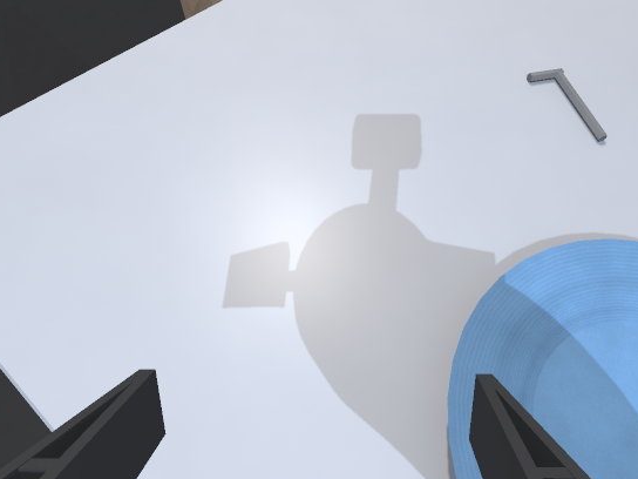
the hex key distance (gripper tips) = 33 cm.
